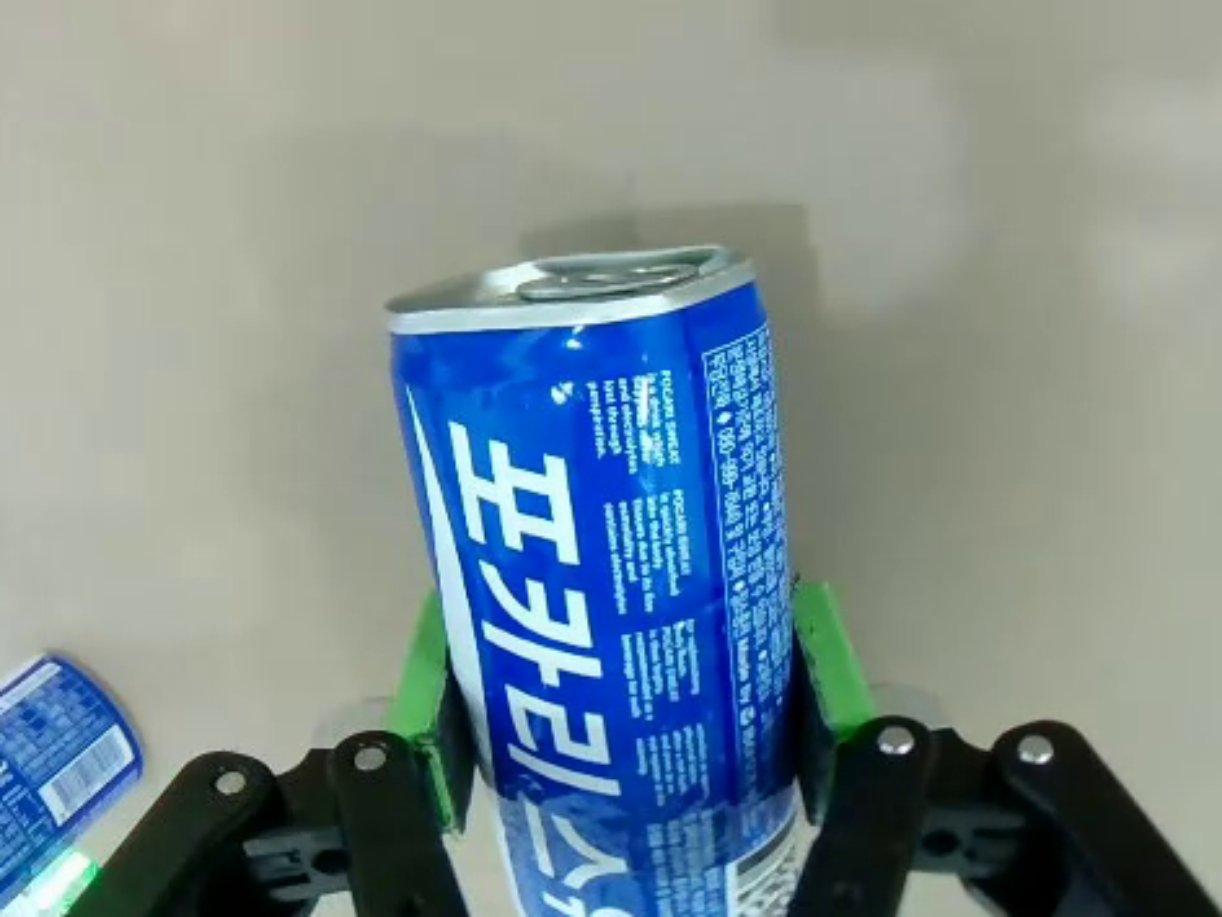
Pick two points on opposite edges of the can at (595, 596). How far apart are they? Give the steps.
Real size: about 4.2 cm
Edges: (445, 613), (787, 575)
Apparent size = sqrt((787 - 445)^2 + (613 - 575)^2) = 344 px
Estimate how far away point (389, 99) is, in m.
0.165
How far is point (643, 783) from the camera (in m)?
0.109
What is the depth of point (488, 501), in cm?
10.6
